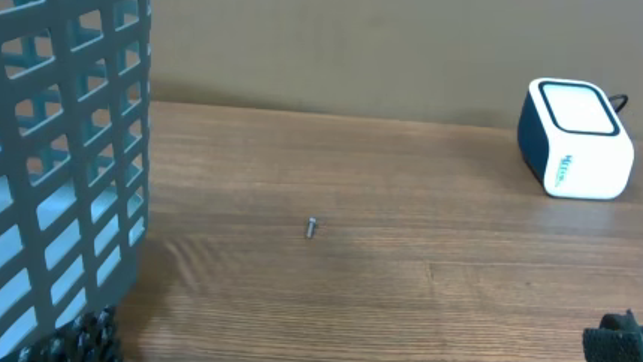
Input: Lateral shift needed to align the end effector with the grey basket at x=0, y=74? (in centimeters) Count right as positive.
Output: -11.8
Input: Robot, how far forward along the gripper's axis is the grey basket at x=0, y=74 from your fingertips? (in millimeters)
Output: 89
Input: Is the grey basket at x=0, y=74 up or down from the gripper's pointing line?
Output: up
